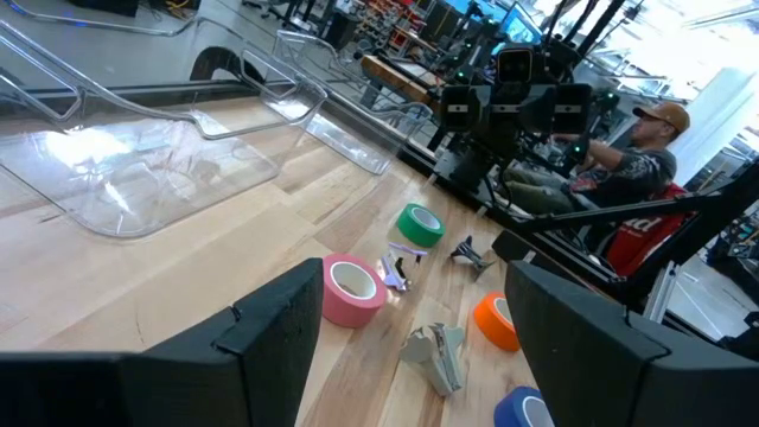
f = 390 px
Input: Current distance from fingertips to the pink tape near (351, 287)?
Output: From the fingertips, the distance to the pink tape near (351, 287) comes to 22.4 centimetres.
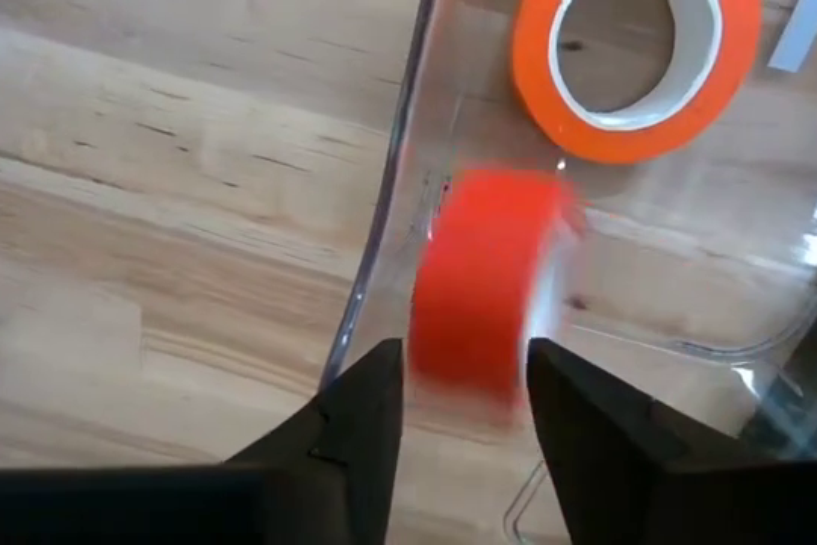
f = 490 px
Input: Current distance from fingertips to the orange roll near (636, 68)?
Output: From the fingertips, the distance to the orange roll near (636, 68) comes to 10.9 centimetres.
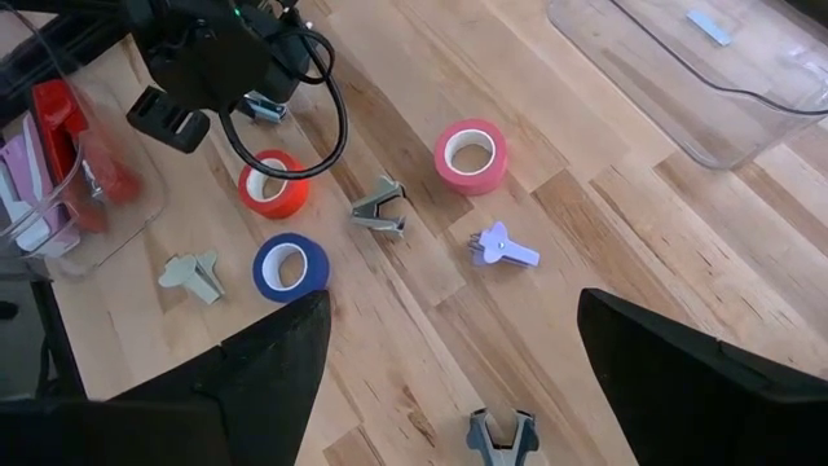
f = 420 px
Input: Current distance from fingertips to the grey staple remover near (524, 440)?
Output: From the fingertips, the distance to the grey staple remover near (524, 440) comes to 23.5 centimetres.
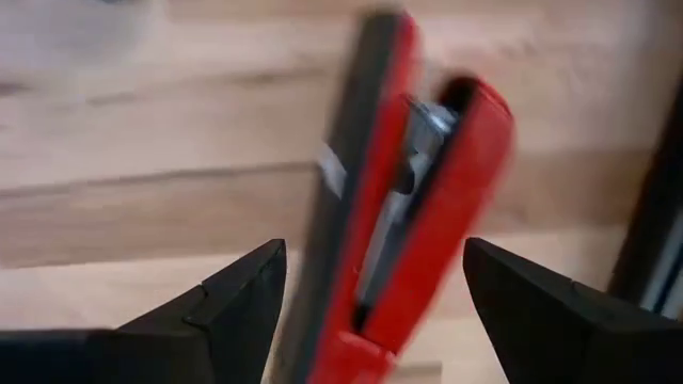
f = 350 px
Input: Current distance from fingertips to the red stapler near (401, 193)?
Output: From the fingertips, the distance to the red stapler near (401, 193) comes to 2.1 centimetres.
